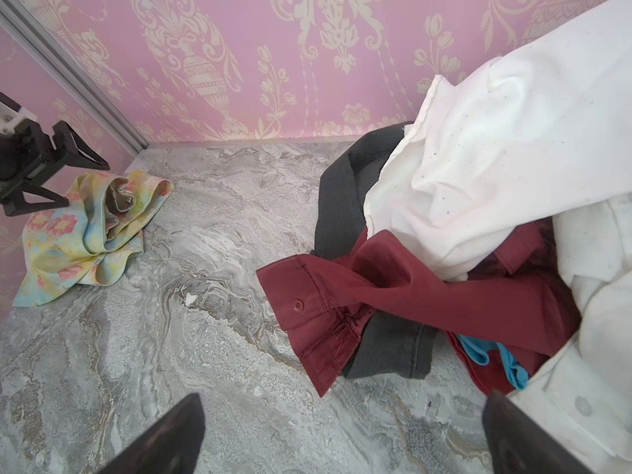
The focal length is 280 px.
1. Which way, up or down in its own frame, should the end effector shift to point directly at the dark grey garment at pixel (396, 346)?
Down
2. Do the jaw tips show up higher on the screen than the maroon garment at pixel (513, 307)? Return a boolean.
False
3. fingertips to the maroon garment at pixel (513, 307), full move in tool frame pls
Right 124 millimetres, down 38 millimetres, forward 96 millimetres
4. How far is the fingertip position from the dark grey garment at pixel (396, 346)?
141 millimetres
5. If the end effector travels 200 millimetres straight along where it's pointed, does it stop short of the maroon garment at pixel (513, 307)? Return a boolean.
False
